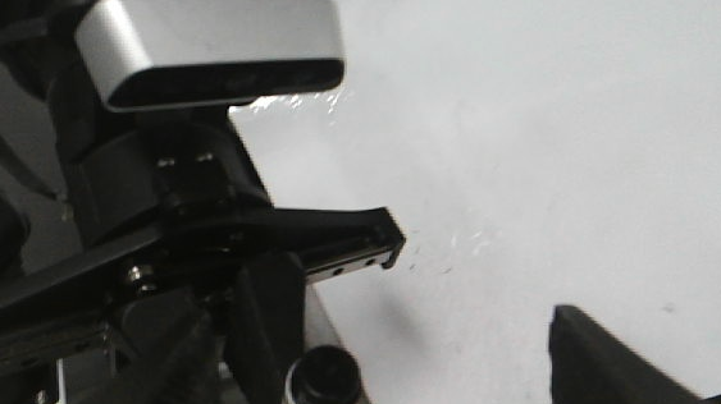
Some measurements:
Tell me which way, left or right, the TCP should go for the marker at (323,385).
Left.
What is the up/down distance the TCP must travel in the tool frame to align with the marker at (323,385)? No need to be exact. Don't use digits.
One centimetre down.
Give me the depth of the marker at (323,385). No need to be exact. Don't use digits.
Twelve centimetres.
